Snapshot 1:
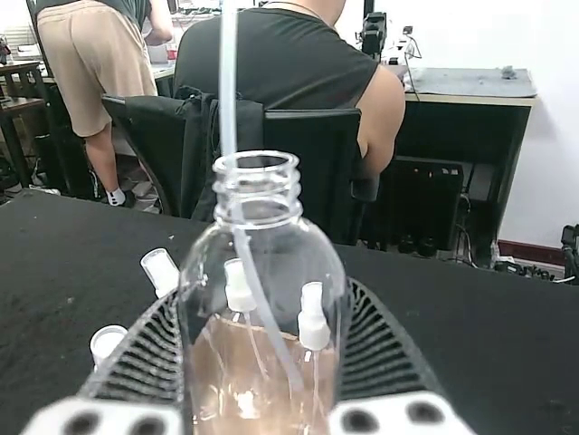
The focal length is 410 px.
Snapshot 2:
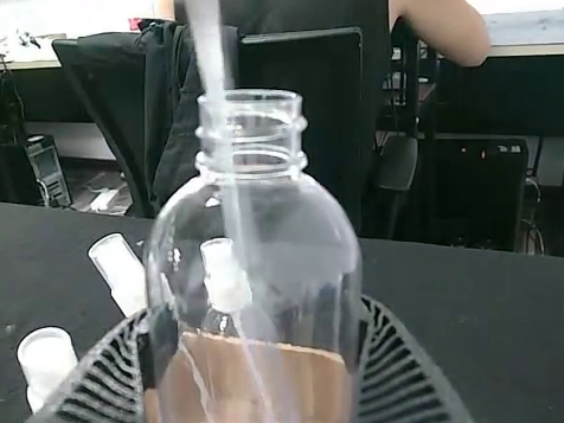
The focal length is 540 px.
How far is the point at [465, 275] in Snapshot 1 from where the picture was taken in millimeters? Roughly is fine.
454
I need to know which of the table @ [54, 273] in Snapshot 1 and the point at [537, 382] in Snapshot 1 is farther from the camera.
table @ [54, 273] in Snapshot 1
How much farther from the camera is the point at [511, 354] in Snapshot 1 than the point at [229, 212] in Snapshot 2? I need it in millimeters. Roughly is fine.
252
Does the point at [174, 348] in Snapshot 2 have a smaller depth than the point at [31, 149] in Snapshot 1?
yes
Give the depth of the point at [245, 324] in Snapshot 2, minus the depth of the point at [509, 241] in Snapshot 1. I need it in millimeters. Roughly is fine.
-1737
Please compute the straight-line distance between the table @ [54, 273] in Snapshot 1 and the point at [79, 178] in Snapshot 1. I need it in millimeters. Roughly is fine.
2062
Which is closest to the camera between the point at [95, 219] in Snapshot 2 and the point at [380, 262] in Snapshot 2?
point at [380, 262] in Snapshot 2
